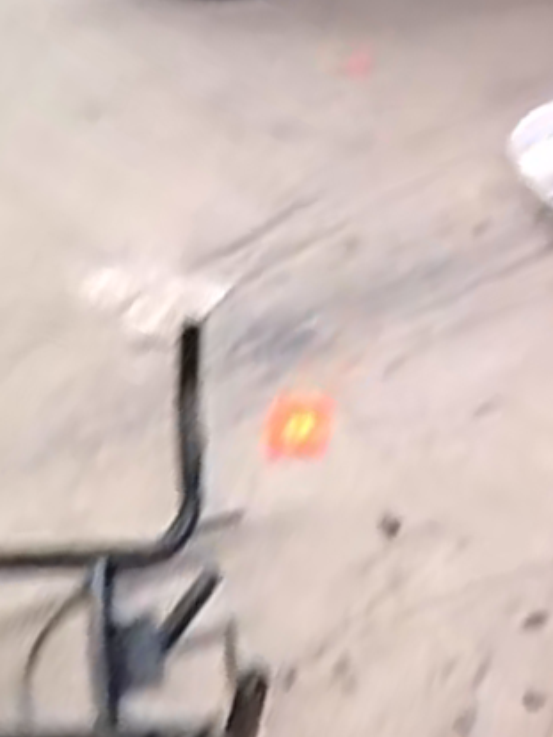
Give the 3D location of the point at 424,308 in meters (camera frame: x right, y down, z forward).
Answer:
(0.136, -0.055, 1.236)

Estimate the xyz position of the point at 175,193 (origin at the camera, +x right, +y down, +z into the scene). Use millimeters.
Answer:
(-103, -179, 1378)

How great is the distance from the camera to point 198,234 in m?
1.362

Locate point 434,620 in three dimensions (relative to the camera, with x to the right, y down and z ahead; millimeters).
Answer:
(110, 172, 943)

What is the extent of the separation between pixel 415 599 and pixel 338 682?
8.7cm

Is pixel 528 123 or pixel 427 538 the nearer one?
pixel 427 538

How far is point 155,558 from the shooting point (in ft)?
3.308

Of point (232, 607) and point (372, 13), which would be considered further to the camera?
point (372, 13)

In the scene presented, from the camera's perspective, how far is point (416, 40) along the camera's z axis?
162.0 centimetres

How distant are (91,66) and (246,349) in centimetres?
61.8

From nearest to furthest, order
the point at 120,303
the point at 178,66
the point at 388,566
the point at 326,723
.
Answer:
the point at 326,723
the point at 388,566
the point at 120,303
the point at 178,66

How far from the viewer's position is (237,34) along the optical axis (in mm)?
1694

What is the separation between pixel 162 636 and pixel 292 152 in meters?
0.664

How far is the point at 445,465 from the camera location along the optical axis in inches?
42.64

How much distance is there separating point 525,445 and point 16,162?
2.167 ft

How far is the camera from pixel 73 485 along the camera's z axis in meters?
1.095

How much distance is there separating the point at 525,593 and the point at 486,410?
214 millimetres

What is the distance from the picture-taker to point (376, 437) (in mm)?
1114

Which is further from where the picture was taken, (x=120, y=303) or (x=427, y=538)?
(x=120, y=303)

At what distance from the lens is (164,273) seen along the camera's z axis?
1322 millimetres

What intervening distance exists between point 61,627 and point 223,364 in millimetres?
299

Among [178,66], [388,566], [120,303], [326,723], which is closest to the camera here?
[326,723]

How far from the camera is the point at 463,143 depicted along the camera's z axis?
56.11 inches
